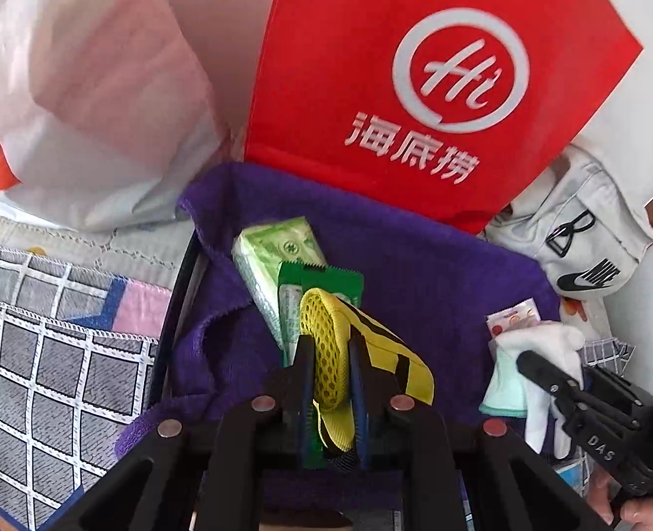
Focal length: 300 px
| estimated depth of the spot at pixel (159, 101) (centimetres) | 13.0 |
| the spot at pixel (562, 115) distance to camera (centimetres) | 14.3 |
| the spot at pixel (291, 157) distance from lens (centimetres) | 21.0 |
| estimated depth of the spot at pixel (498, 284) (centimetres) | 27.0 |
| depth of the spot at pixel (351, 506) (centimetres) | 12.1 |
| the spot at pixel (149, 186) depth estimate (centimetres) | 16.5 |
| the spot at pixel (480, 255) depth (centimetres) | 26.0 |
